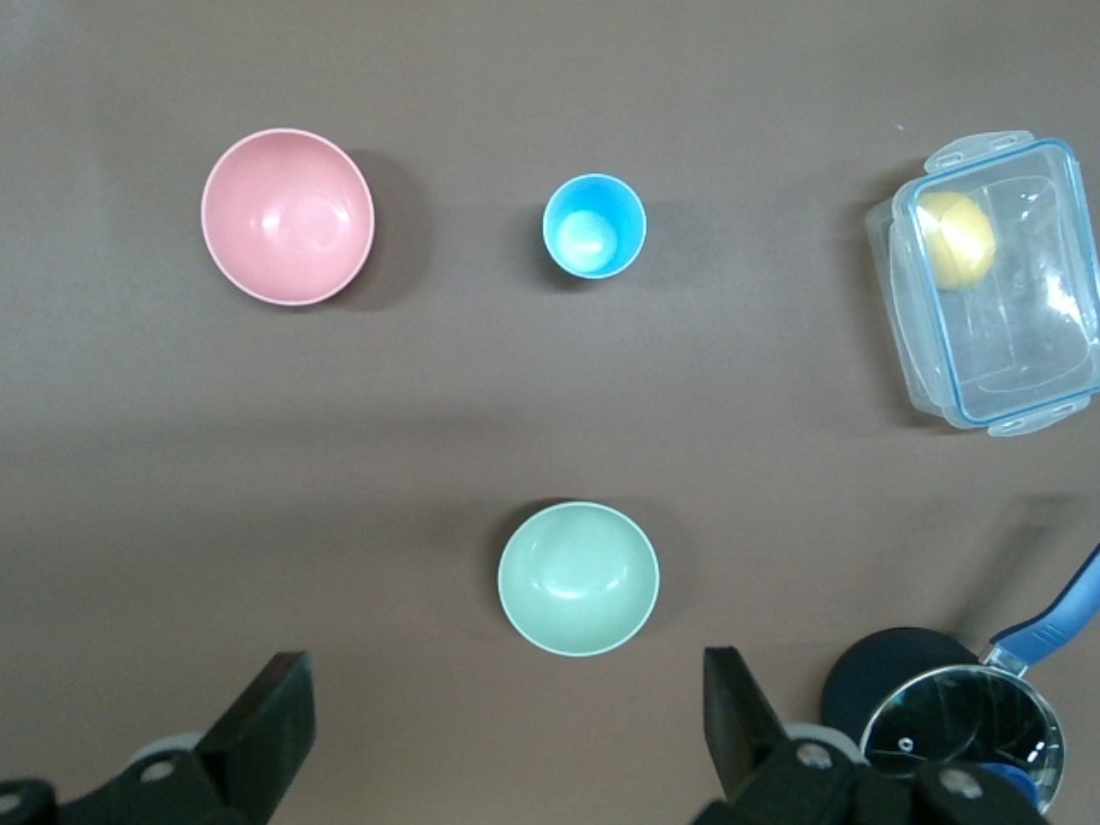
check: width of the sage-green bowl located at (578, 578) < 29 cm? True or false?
True
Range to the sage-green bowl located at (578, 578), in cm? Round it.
61 cm
